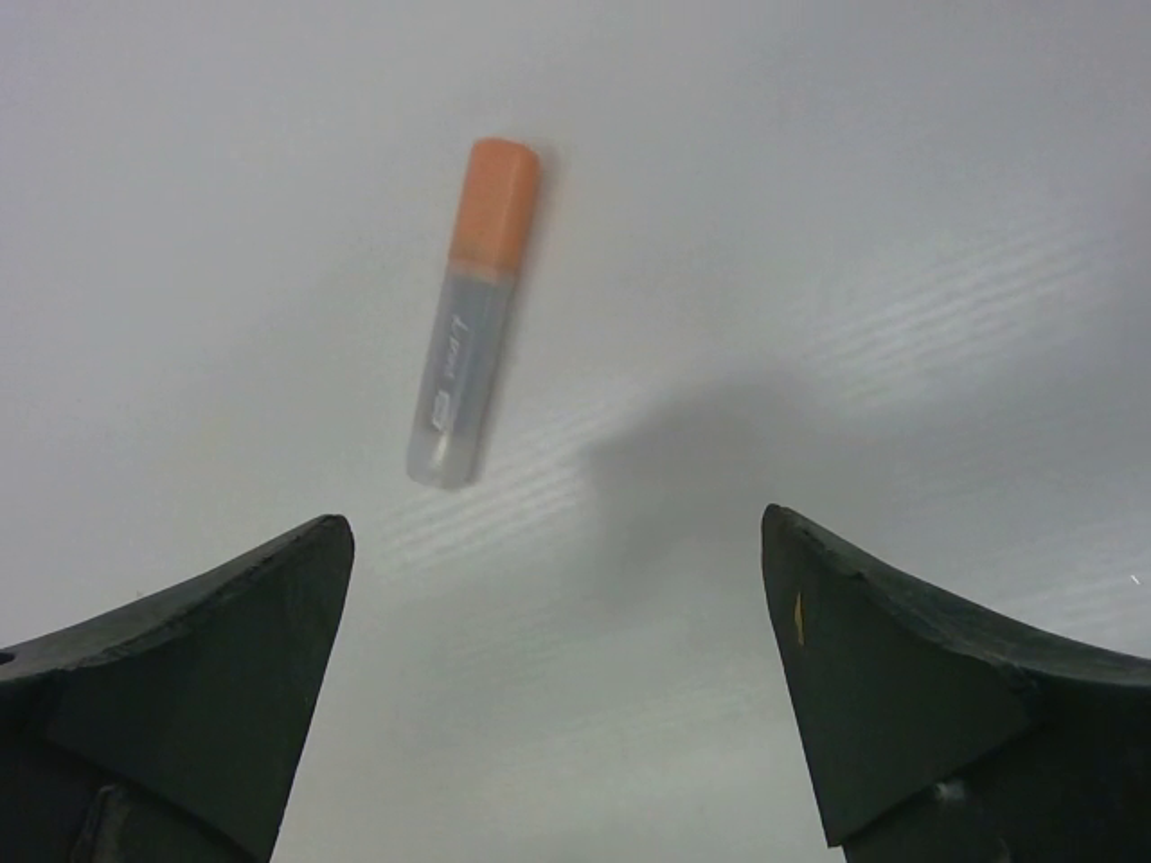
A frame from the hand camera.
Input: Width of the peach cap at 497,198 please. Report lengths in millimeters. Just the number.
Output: 23
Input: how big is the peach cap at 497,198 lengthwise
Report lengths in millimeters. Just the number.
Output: 42
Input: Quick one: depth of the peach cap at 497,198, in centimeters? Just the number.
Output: 23.4
